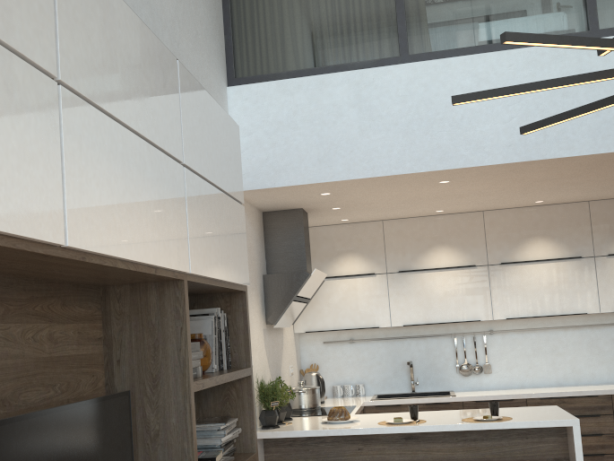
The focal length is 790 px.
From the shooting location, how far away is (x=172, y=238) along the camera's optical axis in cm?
260

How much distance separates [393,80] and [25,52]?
144 inches

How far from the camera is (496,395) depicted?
6.53 meters

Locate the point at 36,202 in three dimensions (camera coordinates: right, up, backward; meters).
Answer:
(-0.58, 0.06, -1.66)

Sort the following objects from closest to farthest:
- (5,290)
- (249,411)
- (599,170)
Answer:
(5,290) < (249,411) < (599,170)

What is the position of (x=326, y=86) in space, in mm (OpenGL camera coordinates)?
(123, 921, -5167)

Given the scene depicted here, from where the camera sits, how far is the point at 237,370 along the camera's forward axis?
11.2ft

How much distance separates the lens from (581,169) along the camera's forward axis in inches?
211

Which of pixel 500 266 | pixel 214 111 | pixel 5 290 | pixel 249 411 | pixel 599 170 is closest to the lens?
pixel 5 290

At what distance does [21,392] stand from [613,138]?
390 cm

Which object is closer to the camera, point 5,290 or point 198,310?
point 5,290

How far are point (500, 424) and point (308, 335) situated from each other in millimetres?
2864

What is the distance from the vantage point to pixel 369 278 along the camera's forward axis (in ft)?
23.2

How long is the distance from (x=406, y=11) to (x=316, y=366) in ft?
11.3

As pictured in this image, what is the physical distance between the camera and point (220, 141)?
11.3ft

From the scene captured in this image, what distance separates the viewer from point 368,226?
7.12 m

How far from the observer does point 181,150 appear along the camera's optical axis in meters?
2.81

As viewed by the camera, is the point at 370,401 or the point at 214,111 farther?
the point at 370,401

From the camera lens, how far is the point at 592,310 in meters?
6.78

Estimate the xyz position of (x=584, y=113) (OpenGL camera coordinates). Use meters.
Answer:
(0.87, 0.37, -2.58)

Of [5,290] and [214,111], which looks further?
[214,111]

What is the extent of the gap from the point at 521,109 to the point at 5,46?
389cm

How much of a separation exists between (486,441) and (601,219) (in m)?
2.69
